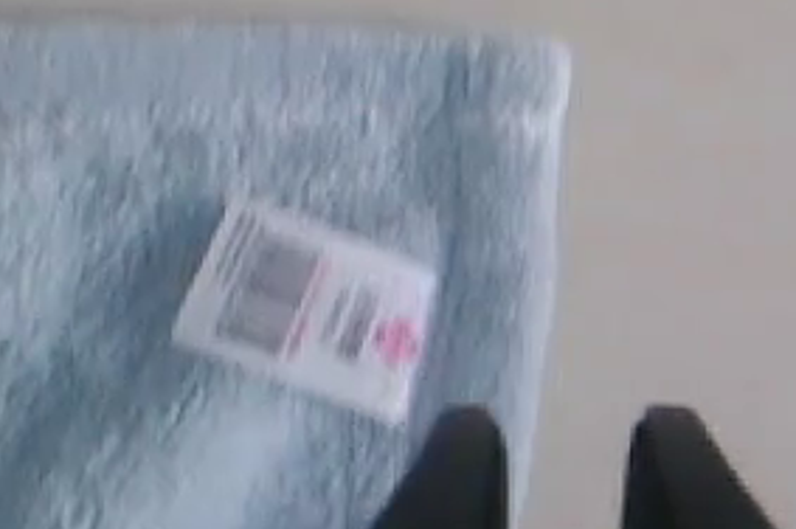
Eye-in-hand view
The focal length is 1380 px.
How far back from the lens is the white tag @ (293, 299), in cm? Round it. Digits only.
26
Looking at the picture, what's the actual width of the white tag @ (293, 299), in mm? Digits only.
30
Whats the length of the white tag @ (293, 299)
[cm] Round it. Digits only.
4
